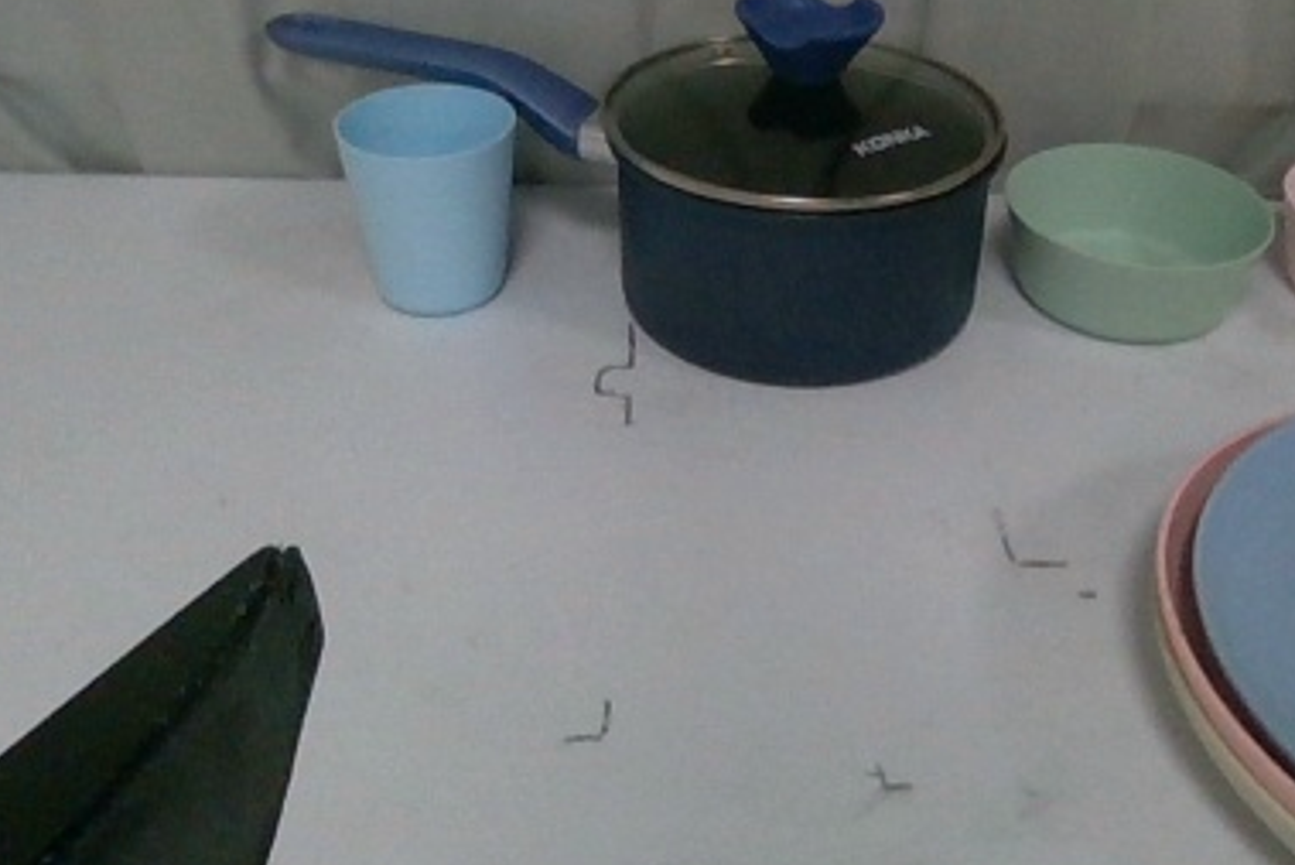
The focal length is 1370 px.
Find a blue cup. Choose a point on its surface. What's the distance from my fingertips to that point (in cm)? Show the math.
Where the fingertips would meet: at (839, 560), depth ≈ 10.2 cm
Blue cup: at (428, 148), depth ≈ 61.0 cm
Forward = object depth − fingertip depth = 61.0 − 10.2 = 50.8 cm
Right of the fingertips ≈ -13.9 cm
Down from the fingertips ≈ -7.7 cm
Total distance = √(forward² + right² + down²) = √(50.8² + (-13.9)² + (-7.7)²) = 53.2 cm
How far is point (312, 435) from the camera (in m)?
0.533
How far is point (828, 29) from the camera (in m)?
0.538
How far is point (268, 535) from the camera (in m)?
0.485
